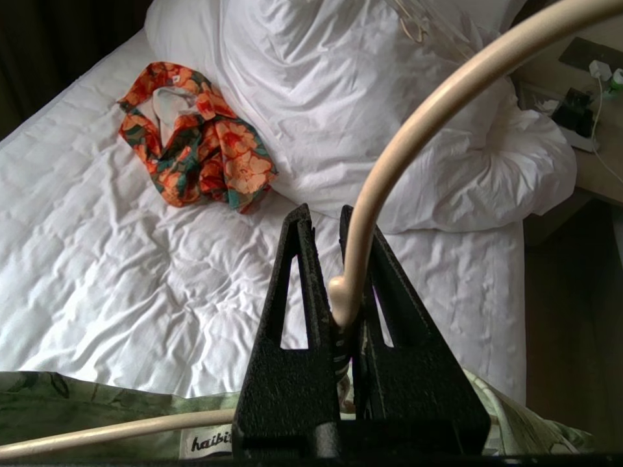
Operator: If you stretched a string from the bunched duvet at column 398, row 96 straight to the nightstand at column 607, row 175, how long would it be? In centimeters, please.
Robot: Roughly 102cm.
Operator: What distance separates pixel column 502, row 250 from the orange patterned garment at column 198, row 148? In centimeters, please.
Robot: Roughly 71cm.
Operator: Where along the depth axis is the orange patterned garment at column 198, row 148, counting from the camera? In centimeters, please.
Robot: Roughly 82cm.
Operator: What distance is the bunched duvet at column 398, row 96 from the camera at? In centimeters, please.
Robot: Roughly 80cm.
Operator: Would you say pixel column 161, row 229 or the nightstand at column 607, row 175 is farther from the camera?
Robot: The nightstand at column 607, row 175.
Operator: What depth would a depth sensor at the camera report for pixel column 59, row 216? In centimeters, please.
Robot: Roughly 78cm.
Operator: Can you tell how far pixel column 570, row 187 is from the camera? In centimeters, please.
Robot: Roughly 110cm.
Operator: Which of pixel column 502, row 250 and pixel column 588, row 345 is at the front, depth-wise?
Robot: Pixel column 502, row 250.
